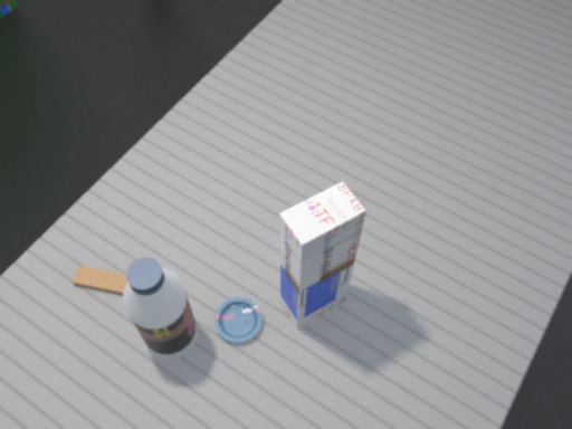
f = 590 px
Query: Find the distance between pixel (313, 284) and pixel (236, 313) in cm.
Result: 12.1 centimetres.
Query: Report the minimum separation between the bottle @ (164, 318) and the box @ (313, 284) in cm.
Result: 9.2 centimetres.
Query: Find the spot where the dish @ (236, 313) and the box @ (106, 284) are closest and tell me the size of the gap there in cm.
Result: 8.7 centimetres.
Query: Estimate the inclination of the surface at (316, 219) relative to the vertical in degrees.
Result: 90 degrees.
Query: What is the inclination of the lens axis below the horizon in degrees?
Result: 58 degrees.
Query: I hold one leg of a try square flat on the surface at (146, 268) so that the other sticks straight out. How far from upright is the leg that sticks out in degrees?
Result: 0 degrees.
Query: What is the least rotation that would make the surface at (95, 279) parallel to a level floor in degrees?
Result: 1 degree.
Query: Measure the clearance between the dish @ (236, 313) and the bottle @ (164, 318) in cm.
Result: 1.9 centimetres.
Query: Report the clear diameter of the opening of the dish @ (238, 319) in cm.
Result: 4.1 centimetres.
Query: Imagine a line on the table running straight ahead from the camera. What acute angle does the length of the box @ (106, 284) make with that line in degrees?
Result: 78 degrees.
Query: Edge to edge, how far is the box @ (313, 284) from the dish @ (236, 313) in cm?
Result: 2.4 centimetres.
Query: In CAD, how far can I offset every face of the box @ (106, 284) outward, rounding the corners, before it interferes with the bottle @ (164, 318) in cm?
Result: 2.8 centimetres.
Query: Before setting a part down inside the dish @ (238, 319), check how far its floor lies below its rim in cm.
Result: 0.6 centimetres.
